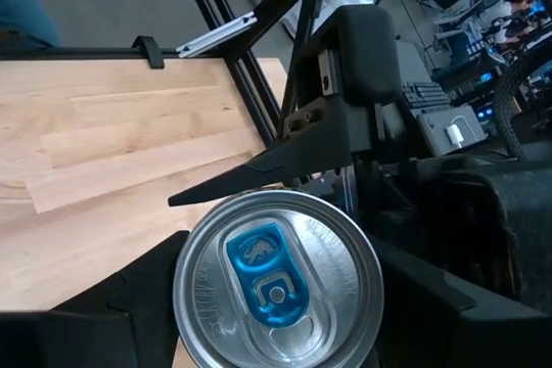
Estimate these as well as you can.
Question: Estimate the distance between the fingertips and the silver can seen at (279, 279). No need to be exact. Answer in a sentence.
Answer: From the fingertips, the distance to the silver can seen at (279, 279) comes to 0.03 metres.

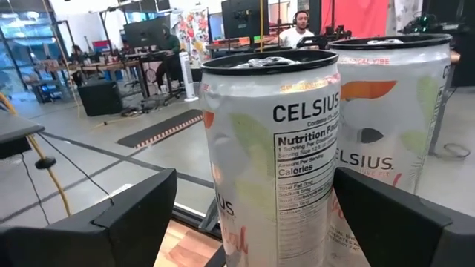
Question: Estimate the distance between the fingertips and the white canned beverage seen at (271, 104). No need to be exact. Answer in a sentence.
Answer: From the fingertips, the distance to the white canned beverage seen at (271, 104) comes to 0.04 metres.

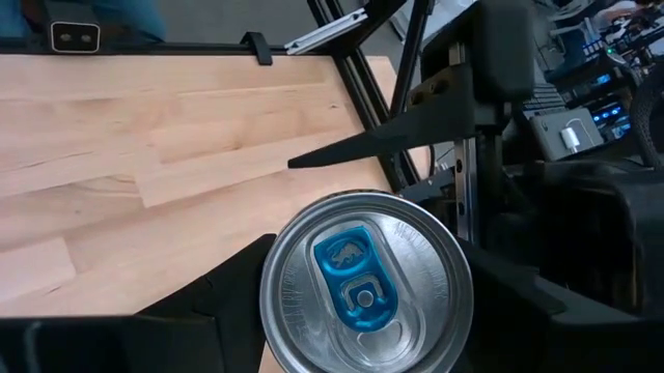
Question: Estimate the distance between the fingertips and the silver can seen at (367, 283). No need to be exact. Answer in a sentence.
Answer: From the fingertips, the distance to the silver can seen at (367, 283) comes to 0.03 metres.

